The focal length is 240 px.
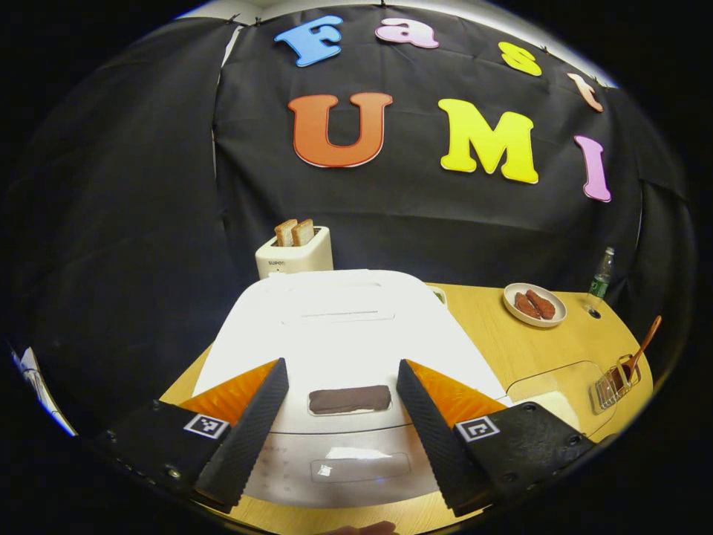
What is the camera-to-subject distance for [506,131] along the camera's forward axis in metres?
0.480

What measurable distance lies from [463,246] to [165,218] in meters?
0.863

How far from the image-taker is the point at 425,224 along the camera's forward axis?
0.643 meters

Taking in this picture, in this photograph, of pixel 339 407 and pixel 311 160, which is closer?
pixel 339 407

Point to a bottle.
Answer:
(601, 275)

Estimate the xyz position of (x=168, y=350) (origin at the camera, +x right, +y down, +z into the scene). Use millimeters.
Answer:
(-583, 289, 516)

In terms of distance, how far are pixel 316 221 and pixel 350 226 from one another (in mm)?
100

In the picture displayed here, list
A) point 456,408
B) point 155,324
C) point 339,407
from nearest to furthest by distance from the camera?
point 456,408 → point 339,407 → point 155,324

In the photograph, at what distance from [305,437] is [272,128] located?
760 mm

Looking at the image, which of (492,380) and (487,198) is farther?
(487,198)

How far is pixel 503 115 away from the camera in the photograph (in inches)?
17.98

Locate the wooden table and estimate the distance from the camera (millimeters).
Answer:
(518,349), 359 millimeters

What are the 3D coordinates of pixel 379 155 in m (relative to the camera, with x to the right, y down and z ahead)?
(0.064, -0.342, 0.572)

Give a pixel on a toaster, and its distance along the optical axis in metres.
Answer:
(293, 249), 0.427 metres

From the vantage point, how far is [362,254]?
696 millimetres

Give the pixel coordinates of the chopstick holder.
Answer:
[615, 383]

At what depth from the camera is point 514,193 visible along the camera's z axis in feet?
1.856

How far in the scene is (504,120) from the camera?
0.464 meters

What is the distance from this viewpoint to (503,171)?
0.540 m

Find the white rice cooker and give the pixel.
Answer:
(340, 327)

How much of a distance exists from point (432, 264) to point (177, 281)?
0.768m

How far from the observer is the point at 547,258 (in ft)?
2.064
